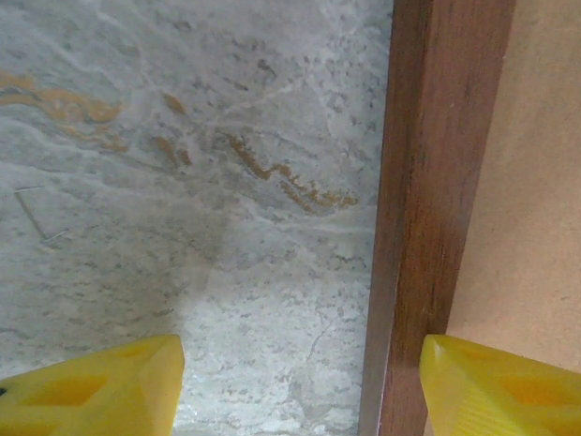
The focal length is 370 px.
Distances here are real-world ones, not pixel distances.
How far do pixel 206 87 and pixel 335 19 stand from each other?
2.8 cm

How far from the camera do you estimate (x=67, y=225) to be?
0.080m

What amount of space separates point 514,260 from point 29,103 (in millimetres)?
116

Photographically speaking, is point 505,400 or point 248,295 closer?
point 505,400

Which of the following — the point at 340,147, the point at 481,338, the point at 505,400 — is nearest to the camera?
the point at 505,400

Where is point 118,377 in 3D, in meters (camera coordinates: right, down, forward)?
(-0.032, 0.030, 0.069)

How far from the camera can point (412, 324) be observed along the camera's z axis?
0.285 feet

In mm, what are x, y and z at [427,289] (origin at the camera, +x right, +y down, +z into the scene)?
(31, 16, 82)

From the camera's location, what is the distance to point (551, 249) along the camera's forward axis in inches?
3.73

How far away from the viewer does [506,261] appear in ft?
0.312

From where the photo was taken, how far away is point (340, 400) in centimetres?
12.0

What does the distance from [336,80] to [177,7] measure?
0.032m

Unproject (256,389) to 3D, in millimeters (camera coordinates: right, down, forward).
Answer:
(-10, 52, 112)

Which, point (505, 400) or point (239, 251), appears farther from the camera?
point (239, 251)

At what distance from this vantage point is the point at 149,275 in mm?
89

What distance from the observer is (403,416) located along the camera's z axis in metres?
0.103

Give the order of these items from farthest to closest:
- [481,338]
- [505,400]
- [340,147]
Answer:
[481,338]
[340,147]
[505,400]

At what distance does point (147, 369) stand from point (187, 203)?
35mm

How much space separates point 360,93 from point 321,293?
0.052 m

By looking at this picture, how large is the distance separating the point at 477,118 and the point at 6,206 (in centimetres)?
9.5

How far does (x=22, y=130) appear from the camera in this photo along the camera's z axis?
7.1cm

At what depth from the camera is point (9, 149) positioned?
7.2 cm
